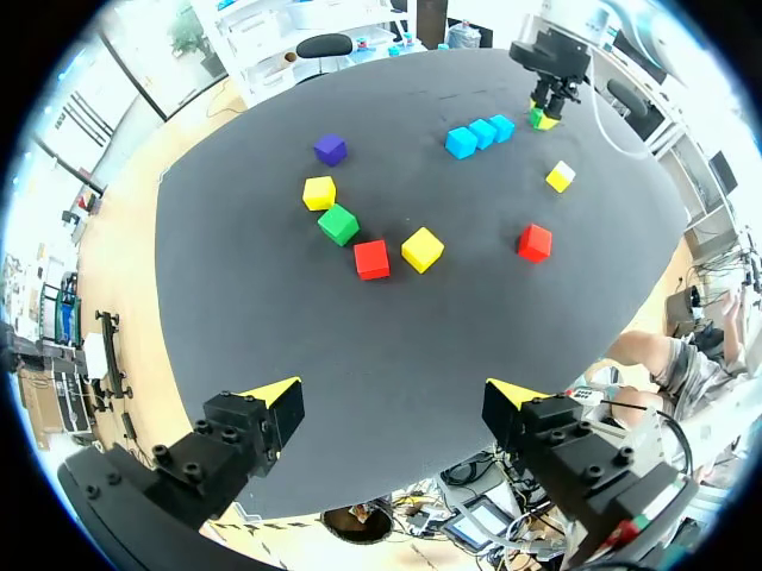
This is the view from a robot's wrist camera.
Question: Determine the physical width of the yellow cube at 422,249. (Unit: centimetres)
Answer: 3.4 centimetres

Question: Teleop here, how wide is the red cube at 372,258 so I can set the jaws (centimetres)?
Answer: 3.0 centimetres

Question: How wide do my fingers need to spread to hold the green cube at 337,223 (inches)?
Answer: 1.5 inches

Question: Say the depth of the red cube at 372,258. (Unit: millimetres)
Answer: 240 millimetres

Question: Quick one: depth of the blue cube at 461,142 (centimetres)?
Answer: 27.3 centimetres

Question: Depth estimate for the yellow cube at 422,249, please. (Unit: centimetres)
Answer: 24.0 centimetres

